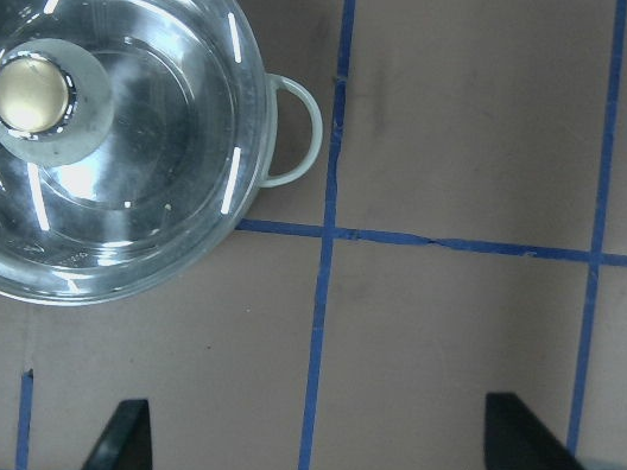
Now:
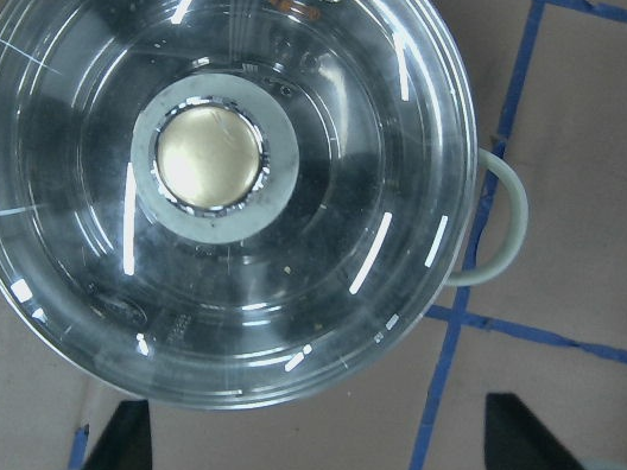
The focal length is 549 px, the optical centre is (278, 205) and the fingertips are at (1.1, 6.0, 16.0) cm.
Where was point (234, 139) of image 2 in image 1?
[46, 78]
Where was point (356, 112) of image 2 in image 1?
[195, 63]
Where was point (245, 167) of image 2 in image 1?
[58, 99]
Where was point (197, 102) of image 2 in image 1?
[15, 57]
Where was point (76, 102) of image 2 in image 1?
out of view
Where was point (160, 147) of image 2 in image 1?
out of view
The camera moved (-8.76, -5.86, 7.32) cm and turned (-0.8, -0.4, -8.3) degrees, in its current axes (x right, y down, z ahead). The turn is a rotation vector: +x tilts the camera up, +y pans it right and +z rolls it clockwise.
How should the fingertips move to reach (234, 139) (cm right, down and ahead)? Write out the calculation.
Match in image 1: (46, 78)
Lens distortion: small
Corrected for the turn = (46, 78) rotated by (0.8, 0.4, 8.3) degrees = (71, 38)
Parallax in x = 71 - 234 = -163 px
Pixels from centre = 71 - 278 = -207 px
Depth = (focal length * move right - pixels from centre * move ahead) / parallax = (549 * (-8.76) - (-207) * 7.32) / (-163) = (-4809.24 - (-1515.24)) / (-163) = -3294 / (-163) = 20.2 cm
Right of the camera = (x - centre x) * depth / focal length = (234 - 278) * 20.2 / 549 = -1.6 cm
Down from the camera = (y - centre y) * depth / focal length = (139 - 205) * 20.2 / 549 = -2.4 cm
From the fingertips = (right, down, depth) - fingertips = (-1.6, -2.4, 20.2) - (1.1, 6.0, 16.0) = (-2.7, -8.4, 4.2) cm
Would closing now pinch that exact spot? no
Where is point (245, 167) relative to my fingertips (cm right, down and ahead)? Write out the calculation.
Match in image 1: (58, 99)
Lens distortion: small
Corrected for the turn = (58, 99) rotated by (0.8, 0.4, 8.3) degrees = (80, 61)
Parallax in x = 80 - 245 = -165 px
Pixels from centre = 80 - 278 = -198 px
Depth = (focal length * move right - pixels from centre * move ahead) / parallax = (549 * (-8.76) - (-198) * 7.32) / (-165) = (-4809.24 - (-1449.36)) / (-165) = -3359.88 / (-165) = 20.4 cm
Right of the camera = (x - centre x) * depth / focal length = (245 - 278) * 20.4 / 549 = -1.2 cm
Down from the camera = (y - centre y) * depth / focal length = (167 - 205) * 20.4 / 549 = -1.4 cm
From the fingertips = (right, down, depth) - fingertips = (-1.2, -1.4, 20.4) - (1.1, 6.0, 16.0) = (-2.3, -7.4, 4.4) cm
Would closing now pinch that exact spot? no
